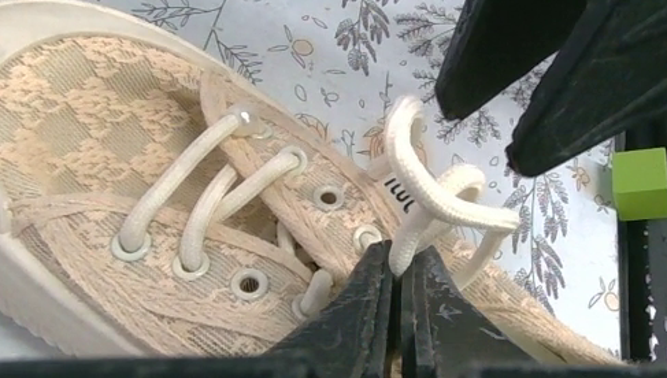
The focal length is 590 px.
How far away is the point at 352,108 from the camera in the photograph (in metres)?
0.261

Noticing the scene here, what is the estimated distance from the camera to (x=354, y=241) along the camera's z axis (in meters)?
0.158

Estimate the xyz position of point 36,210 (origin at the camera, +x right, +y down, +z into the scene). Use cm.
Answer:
(-7.2, 0.5, 15.4)

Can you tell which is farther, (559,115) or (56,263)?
(56,263)

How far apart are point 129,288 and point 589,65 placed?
117 mm

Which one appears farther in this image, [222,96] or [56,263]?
[222,96]

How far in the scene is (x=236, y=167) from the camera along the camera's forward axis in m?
0.168

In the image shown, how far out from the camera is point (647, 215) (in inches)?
10.69

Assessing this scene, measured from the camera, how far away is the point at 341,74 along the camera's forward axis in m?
0.268

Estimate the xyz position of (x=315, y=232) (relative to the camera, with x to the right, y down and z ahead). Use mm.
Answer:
(-4, 11, 157)

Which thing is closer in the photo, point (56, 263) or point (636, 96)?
point (636, 96)

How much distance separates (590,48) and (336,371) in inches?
3.40

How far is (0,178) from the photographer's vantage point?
15.7 cm

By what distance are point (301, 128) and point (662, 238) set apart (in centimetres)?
19.4

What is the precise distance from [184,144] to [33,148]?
42mm

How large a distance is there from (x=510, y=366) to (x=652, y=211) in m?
0.278

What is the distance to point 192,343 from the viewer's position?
5.63 inches

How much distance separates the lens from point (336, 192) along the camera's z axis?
0.552 feet

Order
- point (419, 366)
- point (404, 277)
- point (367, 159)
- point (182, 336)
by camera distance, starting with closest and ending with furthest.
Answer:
point (419, 366)
point (404, 277)
point (182, 336)
point (367, 159)

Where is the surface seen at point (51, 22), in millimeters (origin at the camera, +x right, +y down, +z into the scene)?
(-79, -47, 178)

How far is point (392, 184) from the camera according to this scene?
176 millimetres

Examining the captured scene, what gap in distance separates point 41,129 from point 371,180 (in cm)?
9.1

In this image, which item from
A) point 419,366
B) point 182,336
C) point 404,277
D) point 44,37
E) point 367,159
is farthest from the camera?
point 367,159
